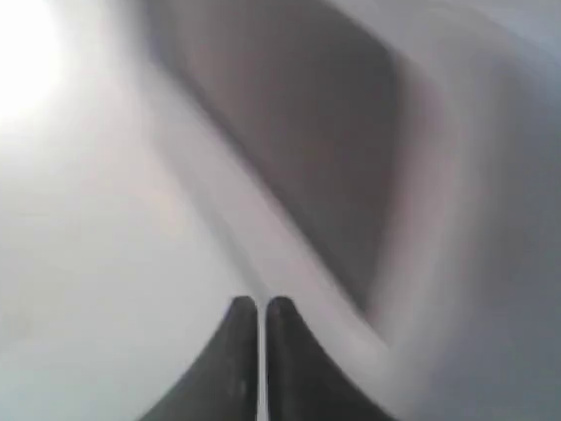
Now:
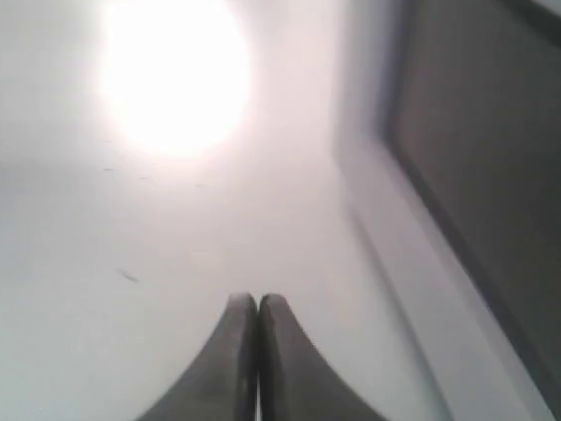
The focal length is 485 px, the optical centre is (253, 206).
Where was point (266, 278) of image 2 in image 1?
[154, 243]
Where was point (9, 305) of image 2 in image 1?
out of view
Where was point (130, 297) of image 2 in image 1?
[25, 267]
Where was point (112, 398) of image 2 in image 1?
[15, 356]
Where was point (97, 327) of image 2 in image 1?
out of view
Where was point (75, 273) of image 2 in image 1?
out of view
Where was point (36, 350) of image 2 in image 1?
out of view
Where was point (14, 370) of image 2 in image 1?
out of view
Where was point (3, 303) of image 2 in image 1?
out of view
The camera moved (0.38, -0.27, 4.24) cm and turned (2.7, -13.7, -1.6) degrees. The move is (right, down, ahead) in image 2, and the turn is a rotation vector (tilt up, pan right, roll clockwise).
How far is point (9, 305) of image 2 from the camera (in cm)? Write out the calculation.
In image 1: out of view, so can't triangulate
Depth ~ 25.4 cm
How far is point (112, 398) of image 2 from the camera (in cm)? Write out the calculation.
In image 1: (15, 356)
Lens distortion: small
Corrected for the turn = (15, 356) rotated by (-2.7, 13.7, 1.6) degrees = (140, 363)
Disparity in y = 363 - 398 = -35 px
Pixels from centre = 363 - 206 = 157 px
Depth = (focal length * move down - pixels from centre * move ahead) / disparity = (485 * (-0.27) - 157 * 4.24) / (-35) = (-130.95 - 665.68) / (-35) = -796.63 / (-35) = 22.8 cm
